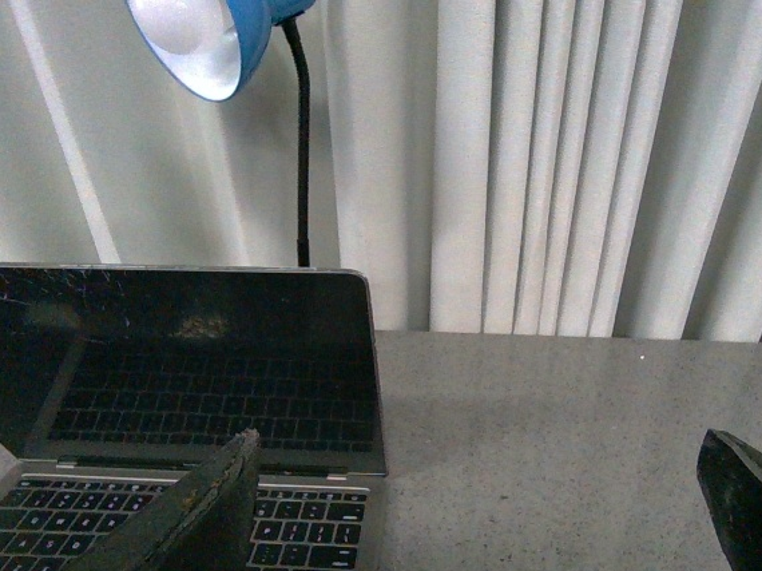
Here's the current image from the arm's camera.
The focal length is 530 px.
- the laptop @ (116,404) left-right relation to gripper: left
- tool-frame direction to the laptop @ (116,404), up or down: down
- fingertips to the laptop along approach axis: 222 mm
